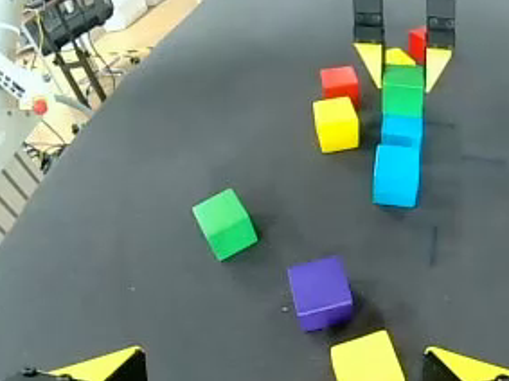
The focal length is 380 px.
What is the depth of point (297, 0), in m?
0.501
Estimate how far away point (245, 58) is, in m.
0.413
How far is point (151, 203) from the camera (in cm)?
29.5
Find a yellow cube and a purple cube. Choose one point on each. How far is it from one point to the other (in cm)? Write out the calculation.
Yellow cube: pixel (366, 367), depth ≈ 17.2 cm
Purple cube: pixel (319, 290), depth ≈ 20.0 cm
Difference in the image plane ≈ 4.0 cm
Depth difference = 20.0 - 17.2 = 2.8 cm
Distance = sqrt(difference in the image plane^2 + depth difference^2) = sqrt(4.0^2 + 2.8^2) = 4.9 cm
